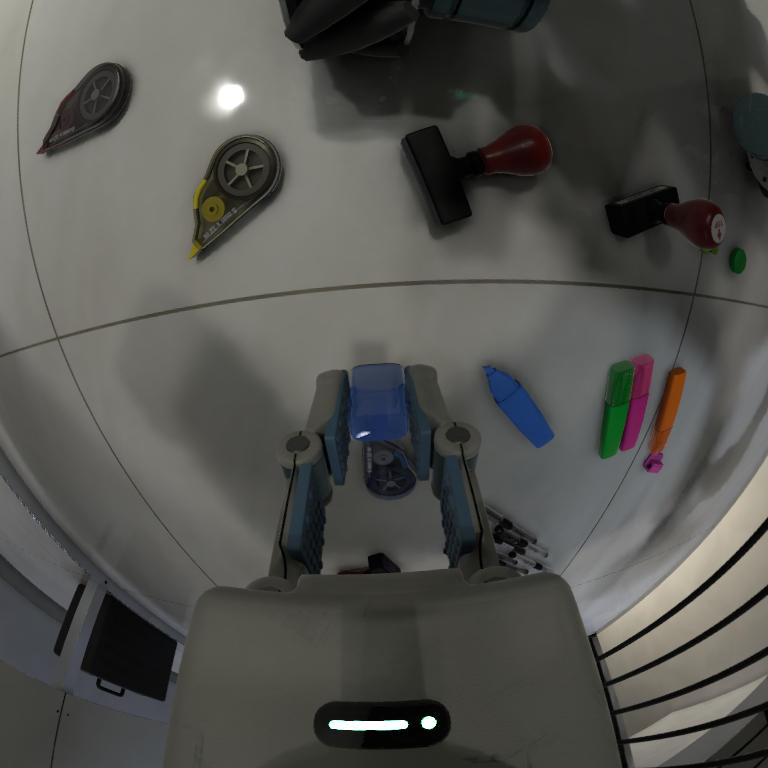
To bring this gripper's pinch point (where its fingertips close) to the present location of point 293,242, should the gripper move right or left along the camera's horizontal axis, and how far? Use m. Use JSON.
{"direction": "left", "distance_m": 0.054}

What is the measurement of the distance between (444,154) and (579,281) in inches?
5.37

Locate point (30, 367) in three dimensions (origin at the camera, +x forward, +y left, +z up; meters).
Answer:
(0.219, 0.384, 0.018)

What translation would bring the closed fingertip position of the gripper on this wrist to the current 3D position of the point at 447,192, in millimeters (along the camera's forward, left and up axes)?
(23, -37, 114)

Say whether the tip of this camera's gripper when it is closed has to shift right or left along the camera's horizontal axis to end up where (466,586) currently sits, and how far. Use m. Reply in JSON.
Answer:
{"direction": "right", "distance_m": 0.017}

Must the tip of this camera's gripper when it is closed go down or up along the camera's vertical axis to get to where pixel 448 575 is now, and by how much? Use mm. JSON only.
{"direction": "down", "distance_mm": 25}

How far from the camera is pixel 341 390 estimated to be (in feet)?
0.421

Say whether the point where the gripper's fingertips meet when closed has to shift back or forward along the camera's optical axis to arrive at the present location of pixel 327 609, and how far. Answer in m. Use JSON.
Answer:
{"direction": "back", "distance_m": 0.090}

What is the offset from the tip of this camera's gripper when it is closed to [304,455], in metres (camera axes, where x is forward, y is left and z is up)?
(-0.039, 0.021, -0.010)

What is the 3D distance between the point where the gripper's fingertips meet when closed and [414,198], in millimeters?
133

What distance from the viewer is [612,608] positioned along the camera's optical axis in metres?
0.743

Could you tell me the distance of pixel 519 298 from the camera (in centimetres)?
21.8

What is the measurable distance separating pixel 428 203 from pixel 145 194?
0.619 feet

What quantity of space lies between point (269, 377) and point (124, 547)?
47.3 cm

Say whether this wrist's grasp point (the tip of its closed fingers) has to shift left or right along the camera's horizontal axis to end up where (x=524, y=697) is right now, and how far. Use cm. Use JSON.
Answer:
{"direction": "right", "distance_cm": 2.3}

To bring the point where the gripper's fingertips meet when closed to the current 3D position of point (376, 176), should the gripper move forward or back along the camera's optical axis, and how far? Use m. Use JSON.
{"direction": "forward", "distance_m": 0.037}

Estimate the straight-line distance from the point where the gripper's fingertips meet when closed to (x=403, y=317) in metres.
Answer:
0.104

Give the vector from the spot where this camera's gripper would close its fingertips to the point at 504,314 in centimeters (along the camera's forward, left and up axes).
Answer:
(8.8, -8.7, 6.0)

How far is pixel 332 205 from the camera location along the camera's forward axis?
0.596 feet

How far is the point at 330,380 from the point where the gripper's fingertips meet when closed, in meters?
0.023
